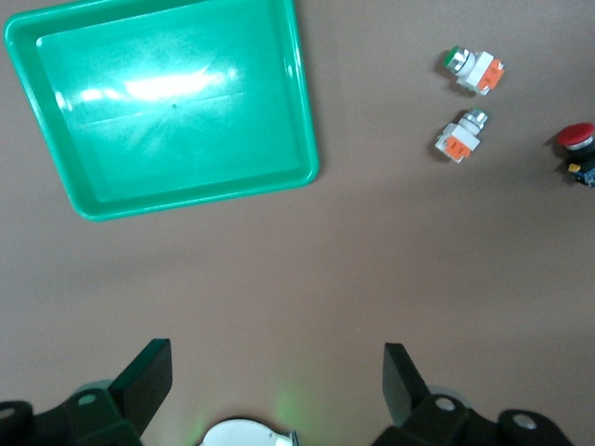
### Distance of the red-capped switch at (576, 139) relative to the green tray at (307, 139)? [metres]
That's roughly 0.33 m.

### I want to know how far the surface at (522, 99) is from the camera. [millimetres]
It's 453 mm away.

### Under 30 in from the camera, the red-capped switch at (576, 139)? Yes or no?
yes

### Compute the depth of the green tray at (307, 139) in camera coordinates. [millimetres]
It's 447 mm away.

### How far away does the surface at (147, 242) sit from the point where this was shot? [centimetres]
I'd say 53 cm.

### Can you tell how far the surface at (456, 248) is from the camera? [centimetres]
About 53 cm from the camera.

